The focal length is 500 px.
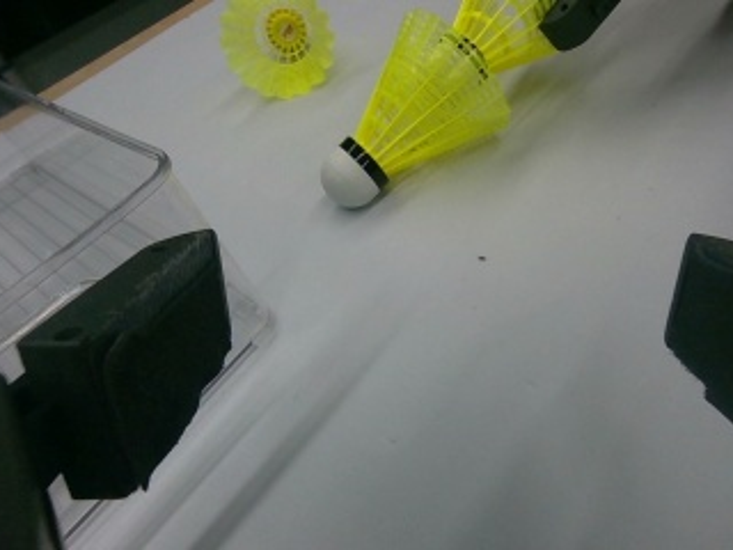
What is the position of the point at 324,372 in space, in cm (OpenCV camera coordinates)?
(-1.4, 3.4, 17.6)

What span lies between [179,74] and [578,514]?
38.4cm

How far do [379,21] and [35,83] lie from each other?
1582 mm

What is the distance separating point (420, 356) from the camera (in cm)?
16.9

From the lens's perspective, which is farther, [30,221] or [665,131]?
[30,221]

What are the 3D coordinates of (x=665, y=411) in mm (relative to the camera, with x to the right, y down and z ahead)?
(85, 39, 134)

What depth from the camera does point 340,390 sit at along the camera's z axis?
6.69 inches

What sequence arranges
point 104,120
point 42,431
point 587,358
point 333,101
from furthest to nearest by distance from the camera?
point 104,120
point 333,101
point 587,358
point 42,431

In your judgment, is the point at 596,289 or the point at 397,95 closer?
the point at 596,289

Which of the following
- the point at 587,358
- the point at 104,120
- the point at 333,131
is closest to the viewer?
the point at 587,358

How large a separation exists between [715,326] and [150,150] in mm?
142

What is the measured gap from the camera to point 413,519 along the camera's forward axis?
137 mm

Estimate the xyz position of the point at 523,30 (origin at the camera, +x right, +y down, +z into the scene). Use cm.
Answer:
(6.9, -10.7, 21.1)

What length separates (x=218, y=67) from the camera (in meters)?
0.37

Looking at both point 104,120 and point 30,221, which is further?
point 104,120

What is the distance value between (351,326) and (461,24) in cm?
13.9

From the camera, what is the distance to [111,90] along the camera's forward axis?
1.294 ft

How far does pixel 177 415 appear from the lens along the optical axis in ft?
0.26

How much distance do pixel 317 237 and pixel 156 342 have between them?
150mm

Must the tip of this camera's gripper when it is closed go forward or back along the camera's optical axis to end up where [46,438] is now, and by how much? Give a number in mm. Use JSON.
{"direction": "back", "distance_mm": 45}

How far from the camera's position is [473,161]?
22.6 cm

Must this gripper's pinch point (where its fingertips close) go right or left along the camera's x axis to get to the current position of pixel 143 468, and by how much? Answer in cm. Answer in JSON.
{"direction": "left", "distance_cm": 5.2}

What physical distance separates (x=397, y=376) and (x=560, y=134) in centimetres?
13.8

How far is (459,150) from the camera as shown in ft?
0.77

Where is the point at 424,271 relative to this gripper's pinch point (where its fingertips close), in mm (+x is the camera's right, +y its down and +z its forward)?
(2, -8, 81)

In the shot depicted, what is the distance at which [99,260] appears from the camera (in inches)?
5.23

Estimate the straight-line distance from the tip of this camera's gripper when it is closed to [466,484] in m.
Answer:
0.06
